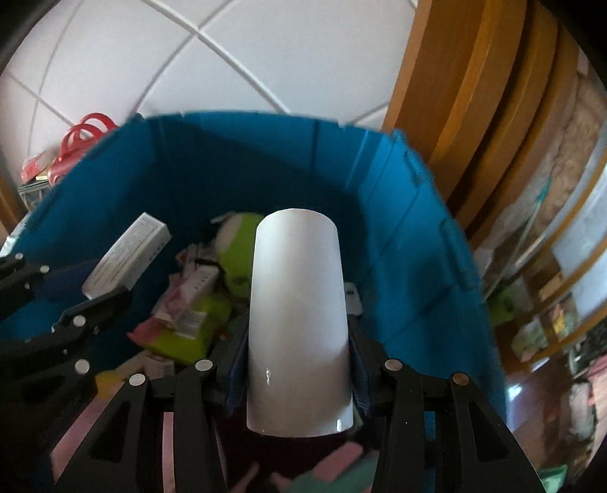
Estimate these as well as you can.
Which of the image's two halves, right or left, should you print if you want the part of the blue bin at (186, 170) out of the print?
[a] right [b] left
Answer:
a
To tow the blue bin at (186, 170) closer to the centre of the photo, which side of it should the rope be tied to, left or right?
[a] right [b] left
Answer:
a
